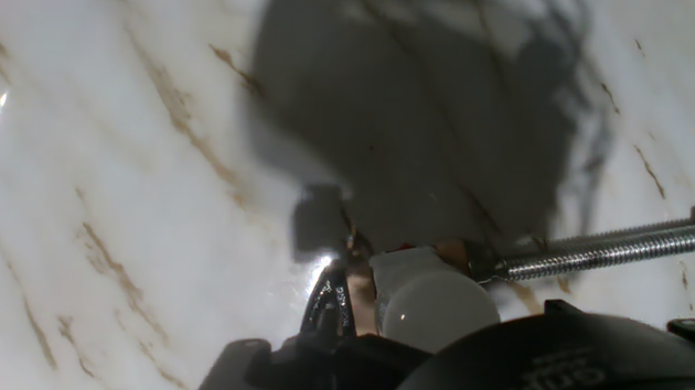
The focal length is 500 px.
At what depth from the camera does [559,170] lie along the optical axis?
0.31 m

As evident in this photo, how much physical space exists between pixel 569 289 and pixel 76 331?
0.30 m

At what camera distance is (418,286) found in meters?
0.20

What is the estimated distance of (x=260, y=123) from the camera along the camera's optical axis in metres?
0.31

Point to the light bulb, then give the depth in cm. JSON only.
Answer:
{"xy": [434, 311], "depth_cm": 19.7}

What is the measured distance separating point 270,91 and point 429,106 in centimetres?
9.8

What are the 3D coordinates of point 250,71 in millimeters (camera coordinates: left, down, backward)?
(59, -76, -306)

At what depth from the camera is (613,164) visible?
0.31 metres

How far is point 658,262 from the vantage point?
306 mm

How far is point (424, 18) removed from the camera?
305 mm

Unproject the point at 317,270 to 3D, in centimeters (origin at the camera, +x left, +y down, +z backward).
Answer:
(1.9, 4.7, -30.7)

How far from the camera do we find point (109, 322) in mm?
308

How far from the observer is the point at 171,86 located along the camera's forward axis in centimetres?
30.6

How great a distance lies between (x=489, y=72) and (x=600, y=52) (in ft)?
0.23

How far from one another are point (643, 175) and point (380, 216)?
0.16 metres
